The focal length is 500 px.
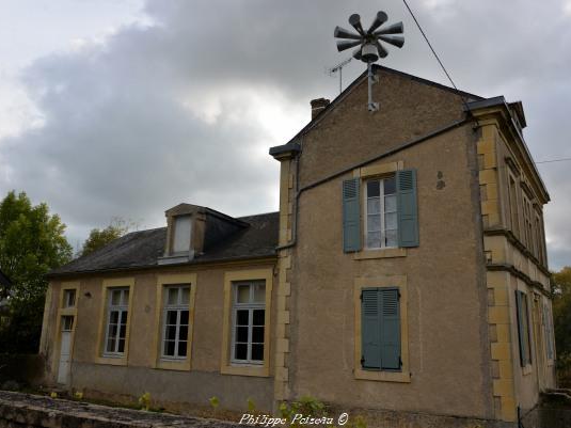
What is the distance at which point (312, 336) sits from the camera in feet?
32.6

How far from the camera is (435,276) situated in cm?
887

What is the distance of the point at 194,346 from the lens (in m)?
12.2

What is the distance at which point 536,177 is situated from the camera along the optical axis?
13062mm

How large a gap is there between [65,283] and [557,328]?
1393 inches

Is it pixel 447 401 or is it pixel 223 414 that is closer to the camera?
pixel 447 401

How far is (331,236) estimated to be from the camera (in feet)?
33.6

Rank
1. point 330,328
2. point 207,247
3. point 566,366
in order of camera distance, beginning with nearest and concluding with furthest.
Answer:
point 330,328 < point 207,247 < point 566,366

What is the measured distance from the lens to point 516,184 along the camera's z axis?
1068 cm

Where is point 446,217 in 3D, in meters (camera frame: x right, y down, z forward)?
(2.94, 0.06, 9.02)

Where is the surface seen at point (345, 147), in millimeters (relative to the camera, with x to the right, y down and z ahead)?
(1265, -1399, 10499)

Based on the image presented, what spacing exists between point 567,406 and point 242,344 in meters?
7.28

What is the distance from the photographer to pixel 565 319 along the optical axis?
36991 millimetres

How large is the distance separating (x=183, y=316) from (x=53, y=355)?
17.8 ft

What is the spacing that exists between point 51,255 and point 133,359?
1761 centimetres

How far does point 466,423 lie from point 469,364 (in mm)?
915

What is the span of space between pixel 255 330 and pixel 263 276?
1244 millimetres

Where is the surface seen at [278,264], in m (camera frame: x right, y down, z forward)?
(-0.17, 1.13, 11.26)

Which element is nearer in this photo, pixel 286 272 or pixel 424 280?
pixel 424 280

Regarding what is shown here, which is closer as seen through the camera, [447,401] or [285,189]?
[447,401]

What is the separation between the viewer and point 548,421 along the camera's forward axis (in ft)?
32.6

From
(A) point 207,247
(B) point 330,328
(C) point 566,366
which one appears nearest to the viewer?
(B) point 330,328

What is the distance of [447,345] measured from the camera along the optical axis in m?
8.47
